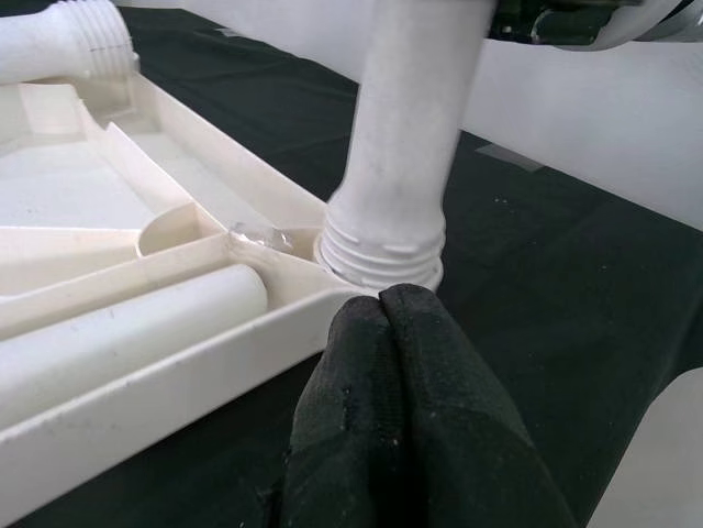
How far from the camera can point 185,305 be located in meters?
0.18

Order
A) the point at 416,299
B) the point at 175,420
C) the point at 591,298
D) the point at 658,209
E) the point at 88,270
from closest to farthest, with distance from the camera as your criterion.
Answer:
the point at 416,299, the point at 175,420, the point at 88,270, the point at 591,298, the point at 658,209

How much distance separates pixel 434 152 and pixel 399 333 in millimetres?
110

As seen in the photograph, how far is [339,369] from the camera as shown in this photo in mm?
69

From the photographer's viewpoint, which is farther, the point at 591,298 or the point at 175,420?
the point at 591,298

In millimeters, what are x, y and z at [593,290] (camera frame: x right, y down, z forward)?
(156, 17, 289)

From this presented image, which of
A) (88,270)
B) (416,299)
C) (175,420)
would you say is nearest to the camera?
(416,299)

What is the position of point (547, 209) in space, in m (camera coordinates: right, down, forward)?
(0.162, -0.047, 0.372)

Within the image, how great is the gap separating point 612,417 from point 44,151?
1.323 feet

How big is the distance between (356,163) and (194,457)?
12.9 cm

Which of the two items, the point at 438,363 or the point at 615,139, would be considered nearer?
the point at 438,363

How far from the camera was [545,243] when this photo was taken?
0.33 metres

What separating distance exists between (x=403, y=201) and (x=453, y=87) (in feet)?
0.15

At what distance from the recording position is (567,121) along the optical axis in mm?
412

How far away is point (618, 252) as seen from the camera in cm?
33.4

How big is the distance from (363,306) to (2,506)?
12.4cm

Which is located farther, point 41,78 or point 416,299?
point 41,78

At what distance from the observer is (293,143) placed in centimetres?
39.4

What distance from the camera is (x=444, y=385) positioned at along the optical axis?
0.206ft

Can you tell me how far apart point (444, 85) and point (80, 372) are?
15.9 cm

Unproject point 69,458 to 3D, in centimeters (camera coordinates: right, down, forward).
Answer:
(-8.6, 5.8, 13.2)

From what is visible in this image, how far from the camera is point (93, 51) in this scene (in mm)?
323

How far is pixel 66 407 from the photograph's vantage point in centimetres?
12.3
